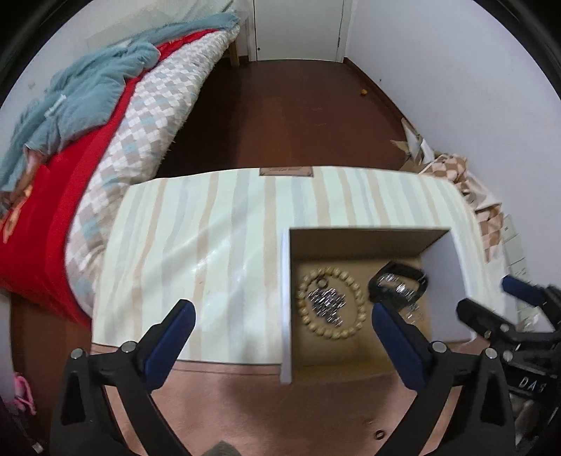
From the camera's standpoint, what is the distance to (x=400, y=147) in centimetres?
71.1

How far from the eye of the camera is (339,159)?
0.932 m

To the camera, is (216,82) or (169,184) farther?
(216,82)

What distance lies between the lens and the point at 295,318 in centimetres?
20.5

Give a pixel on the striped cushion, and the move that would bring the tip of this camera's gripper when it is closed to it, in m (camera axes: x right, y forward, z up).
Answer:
[210,239], offset (-0.084, 0.112, 0.034)

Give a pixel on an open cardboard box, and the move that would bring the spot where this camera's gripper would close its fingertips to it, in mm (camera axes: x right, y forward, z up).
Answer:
[286, 305], offset (3, 16, -12)

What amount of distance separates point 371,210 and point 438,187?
0.506 feet

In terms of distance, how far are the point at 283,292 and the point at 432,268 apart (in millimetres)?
183

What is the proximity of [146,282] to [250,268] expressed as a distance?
129 mm

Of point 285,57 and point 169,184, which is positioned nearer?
point 169,184

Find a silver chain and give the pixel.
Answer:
(328, 302)

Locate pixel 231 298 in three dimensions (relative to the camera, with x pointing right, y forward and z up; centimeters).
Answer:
(-5.3, 21.5, -6.2)

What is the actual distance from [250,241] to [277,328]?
0.100 meters

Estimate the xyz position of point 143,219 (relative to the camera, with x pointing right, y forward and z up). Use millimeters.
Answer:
(-195, 256, 27)

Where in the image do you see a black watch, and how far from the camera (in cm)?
[403, 272], 21.5 cm

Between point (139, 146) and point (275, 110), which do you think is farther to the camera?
point (275, 110)

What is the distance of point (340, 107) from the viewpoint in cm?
114.5

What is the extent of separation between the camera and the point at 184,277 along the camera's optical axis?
0.222 meters

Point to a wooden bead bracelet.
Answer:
[331, 332]

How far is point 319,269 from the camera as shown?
0.224m

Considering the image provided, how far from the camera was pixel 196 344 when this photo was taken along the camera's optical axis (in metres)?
0.192

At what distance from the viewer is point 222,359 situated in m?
0.187
